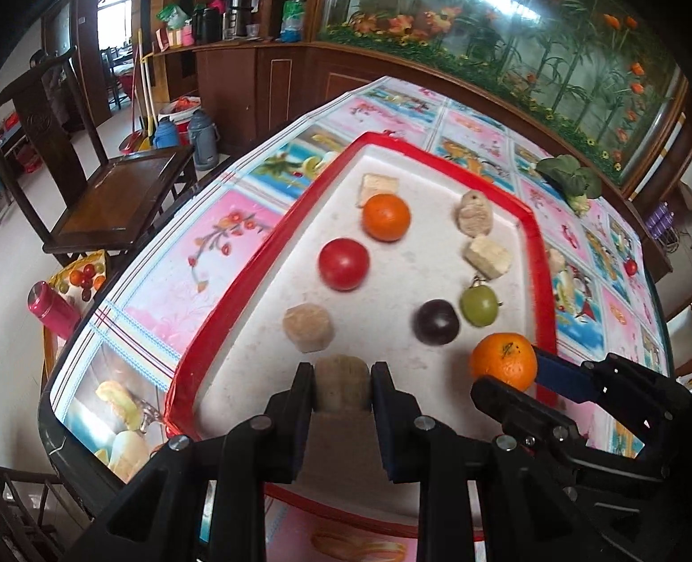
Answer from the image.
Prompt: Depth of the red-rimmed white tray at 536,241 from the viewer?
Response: Approx. 215 millimeters

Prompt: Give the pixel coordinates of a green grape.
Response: 478,305

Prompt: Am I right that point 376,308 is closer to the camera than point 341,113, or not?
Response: Yes

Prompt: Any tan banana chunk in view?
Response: Yes

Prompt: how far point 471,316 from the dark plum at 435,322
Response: Approx. 39 millimeters

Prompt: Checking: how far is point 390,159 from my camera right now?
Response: Approx. 262 millimeters

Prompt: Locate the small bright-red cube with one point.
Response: No small bright-red cube in view

